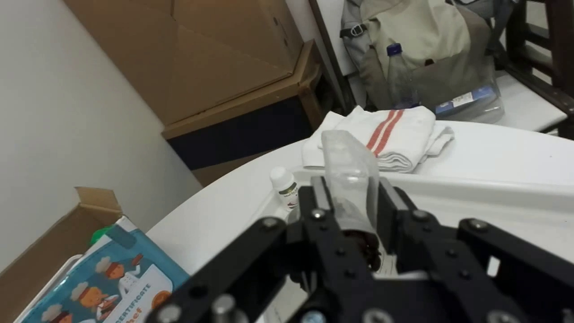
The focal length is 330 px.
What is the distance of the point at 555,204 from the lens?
0.34 meters

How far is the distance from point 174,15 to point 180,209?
1.989 ft

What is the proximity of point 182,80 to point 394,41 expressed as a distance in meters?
0.71

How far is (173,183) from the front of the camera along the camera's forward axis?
1302 millimetres

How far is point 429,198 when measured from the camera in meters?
0.44

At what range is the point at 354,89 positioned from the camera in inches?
46.57

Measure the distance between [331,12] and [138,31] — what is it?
24.07 inches

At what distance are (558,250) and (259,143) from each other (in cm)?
99.7

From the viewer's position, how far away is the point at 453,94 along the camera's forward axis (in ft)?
2.89

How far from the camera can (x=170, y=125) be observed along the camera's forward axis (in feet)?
4.24

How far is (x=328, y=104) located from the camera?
1.16m

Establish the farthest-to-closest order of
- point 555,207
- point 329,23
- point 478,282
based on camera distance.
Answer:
1. point 329,23
2. point 555,207
3. point 478,282

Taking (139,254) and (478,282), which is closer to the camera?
(478,282)

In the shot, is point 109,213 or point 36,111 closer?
point 109,213

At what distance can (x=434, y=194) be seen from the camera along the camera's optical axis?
438mm

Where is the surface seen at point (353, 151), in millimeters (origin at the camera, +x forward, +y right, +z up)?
(182, 37, 6)

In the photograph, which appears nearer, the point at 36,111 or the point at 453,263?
the point at 453,263

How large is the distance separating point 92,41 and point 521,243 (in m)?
1.26

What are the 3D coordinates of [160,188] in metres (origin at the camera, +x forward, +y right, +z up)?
(1.227, -0.469, -0.099)

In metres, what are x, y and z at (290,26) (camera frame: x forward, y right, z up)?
(1.132, 0.014, 0.465)

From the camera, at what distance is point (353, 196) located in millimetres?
161

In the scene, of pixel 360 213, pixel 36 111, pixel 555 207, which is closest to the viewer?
pixel 360 213

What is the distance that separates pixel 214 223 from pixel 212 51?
0.63 metres
